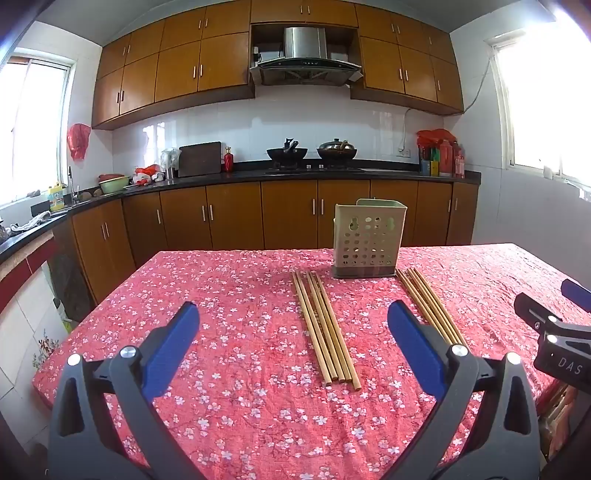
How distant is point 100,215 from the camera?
3.653 ft

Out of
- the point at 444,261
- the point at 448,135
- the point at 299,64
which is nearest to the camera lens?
the point at 444,261

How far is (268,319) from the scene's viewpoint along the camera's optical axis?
312 millimetres

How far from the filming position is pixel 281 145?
1.865 metres

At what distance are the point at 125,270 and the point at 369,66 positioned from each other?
251.0cm

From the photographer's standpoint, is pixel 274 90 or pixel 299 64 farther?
pixel 274 90

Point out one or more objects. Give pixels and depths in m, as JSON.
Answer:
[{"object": "pale green perforated utensil holder", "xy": [368, 239], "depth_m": 0.393}, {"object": "red floral tablecloth", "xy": [240, 296], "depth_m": 0.368}]

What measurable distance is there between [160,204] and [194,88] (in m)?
0.929

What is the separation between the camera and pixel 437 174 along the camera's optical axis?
69.61 inches

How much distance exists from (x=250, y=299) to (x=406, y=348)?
30.5 cm

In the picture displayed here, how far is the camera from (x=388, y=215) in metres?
0.373

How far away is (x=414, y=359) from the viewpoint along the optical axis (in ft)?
0.251

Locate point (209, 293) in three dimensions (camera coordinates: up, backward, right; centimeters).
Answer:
(-9.2, -37.5, -15.1)

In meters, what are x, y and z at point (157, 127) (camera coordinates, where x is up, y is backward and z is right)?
(1.106, -1.706, -1.328)

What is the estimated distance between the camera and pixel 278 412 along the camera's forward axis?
0.171 metres

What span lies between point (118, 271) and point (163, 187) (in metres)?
0.715

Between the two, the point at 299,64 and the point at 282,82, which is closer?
the point at 299,64

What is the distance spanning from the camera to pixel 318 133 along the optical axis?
184.9cm
